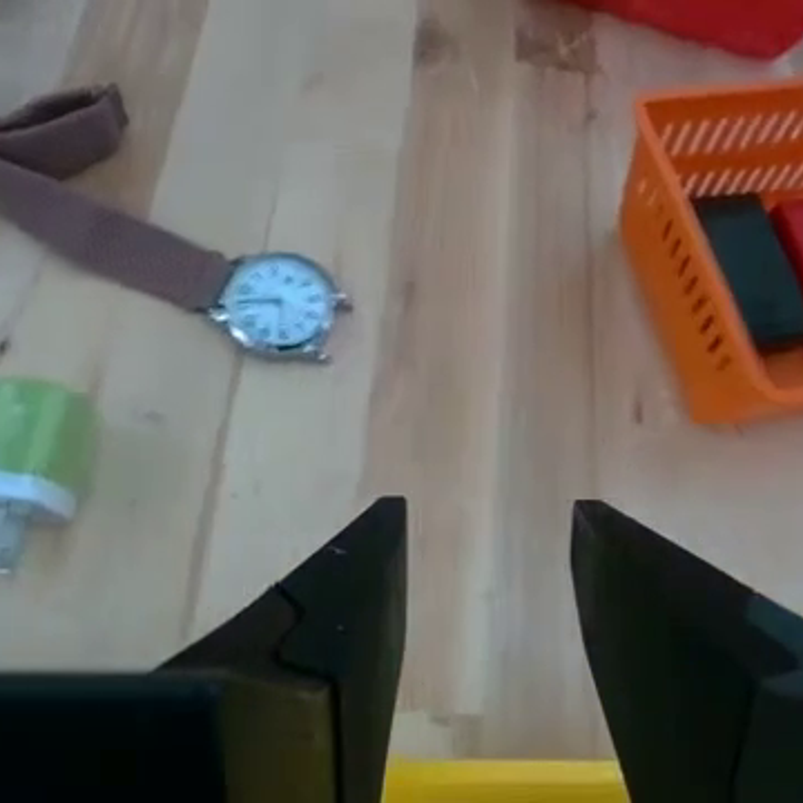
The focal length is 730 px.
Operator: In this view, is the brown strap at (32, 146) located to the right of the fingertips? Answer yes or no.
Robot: no
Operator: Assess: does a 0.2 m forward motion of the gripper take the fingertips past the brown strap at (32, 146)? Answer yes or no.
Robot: yes
